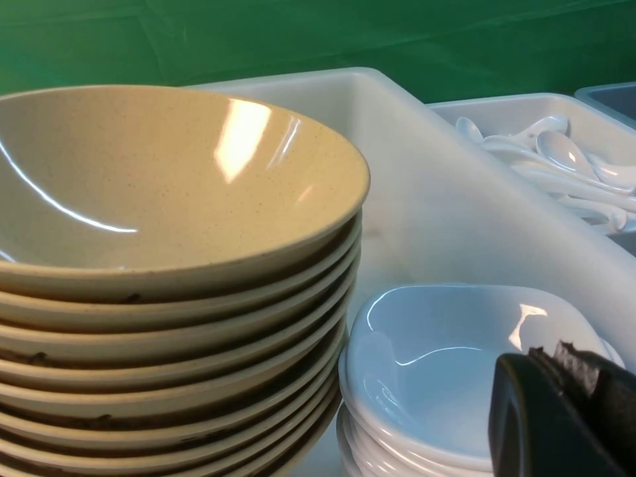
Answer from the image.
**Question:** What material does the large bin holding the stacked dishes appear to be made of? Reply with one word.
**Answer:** Plastic

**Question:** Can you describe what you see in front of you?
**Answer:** I see a stack of tan bowls on the left, next to a smaller stack of glossy white dishes, both in a white bin. Behind it is another container holding white spoons, with a green surface in the background. Dark gripper fingers show at the lower right.

**Question:** From where this photo was taken, how far away is the dish @ (x=444, y=357)?
**Answer:** 330 millimeters

**Question:** the spot at pixel (x=239, y=285) further from lens than the bowl @ (x=112, y=179)
Write 1 for yes and 0 for no.
**Answer:** 0

**Question:** How far is the spot at pixel (x=71, y=283) from the dish @ (x=444, y=357)?
**Answer:** 206 millimeters

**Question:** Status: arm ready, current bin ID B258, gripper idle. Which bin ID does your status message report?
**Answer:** Bin ID B258

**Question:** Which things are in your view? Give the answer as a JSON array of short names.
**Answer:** ["stack of tan bowls", "stack of white dishes", "white bin", "container of white spoons", "green backdrop", "dark gripper fingers"]

